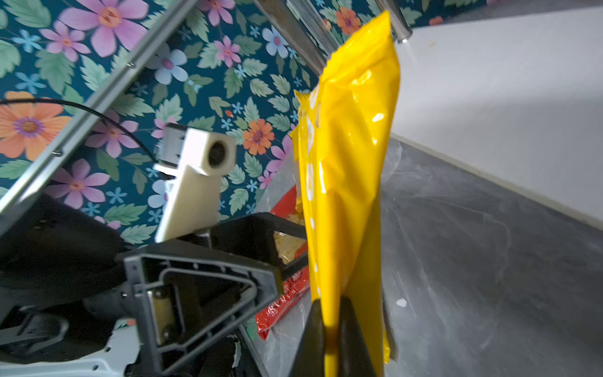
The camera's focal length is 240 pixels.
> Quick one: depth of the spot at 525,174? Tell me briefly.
It's about 18.6 cm away.
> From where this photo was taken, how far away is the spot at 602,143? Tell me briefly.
Roughly 15.5 cm.
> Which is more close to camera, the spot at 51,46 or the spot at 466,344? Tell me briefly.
I'd say the spot at 466,344.
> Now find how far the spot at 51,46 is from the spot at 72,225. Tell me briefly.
About 51.7 cm, straight-line.
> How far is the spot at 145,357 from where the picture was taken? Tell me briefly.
Maybe 14.1 cm.
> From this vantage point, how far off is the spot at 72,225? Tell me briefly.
19.3 cm from the camera.
